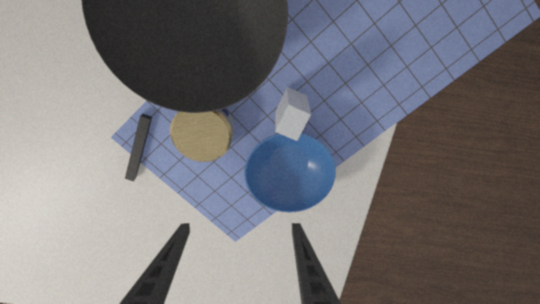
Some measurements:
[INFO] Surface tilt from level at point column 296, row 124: 0°
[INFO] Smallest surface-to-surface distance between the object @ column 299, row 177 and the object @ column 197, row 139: 2.9 centimeters
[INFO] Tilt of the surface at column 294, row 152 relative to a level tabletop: 0°
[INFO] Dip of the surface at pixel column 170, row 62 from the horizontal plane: 37°
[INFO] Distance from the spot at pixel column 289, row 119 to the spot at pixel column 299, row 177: 14.3 centimeters
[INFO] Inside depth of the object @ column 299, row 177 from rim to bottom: 3.7 centimeters
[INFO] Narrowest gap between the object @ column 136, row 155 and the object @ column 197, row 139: 3.3 centimeters
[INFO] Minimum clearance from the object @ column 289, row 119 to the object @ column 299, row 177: 0.4 centimeters
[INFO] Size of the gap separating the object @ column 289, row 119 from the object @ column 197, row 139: 6.2 centimeters
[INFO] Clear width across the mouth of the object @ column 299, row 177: 12.3 centimeters
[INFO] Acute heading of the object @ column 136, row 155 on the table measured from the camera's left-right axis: 68°
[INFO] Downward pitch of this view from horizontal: 64°
